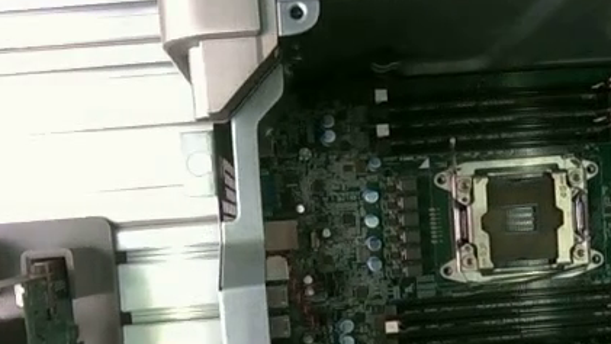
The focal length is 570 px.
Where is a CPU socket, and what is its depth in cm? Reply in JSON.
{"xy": [518, 211], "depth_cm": 35.0}
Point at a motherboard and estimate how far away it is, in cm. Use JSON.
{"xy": [507, 251], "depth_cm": 35.1}
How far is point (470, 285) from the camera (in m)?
0.353
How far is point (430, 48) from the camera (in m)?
0.309
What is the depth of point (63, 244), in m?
0.362
